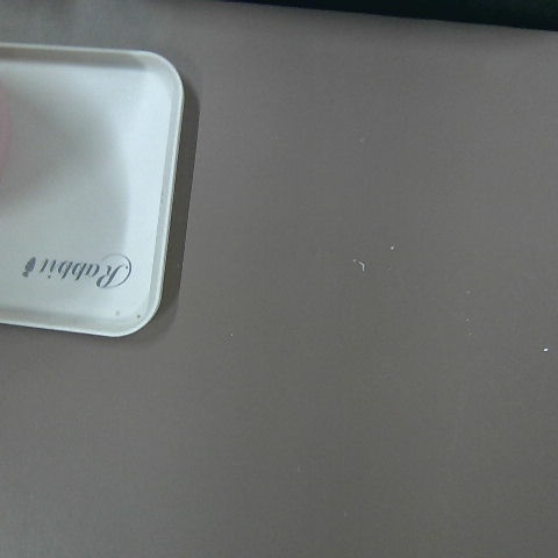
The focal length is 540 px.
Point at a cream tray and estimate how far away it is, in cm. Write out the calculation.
Position in the image: (63, 233)
Endpoints: (41, 328), (75, 48)
Size in the image = √((75 − 41)² + (328 − 48)²) = 282 px
Real size ≈ 22.0 cm
Distance from the camera = focal length × real size ÷ size in the image = 540 × 22.0 ÷ 282 = 42.1 cm
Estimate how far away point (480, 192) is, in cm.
39.7
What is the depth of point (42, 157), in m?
0.421
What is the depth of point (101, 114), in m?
0.418
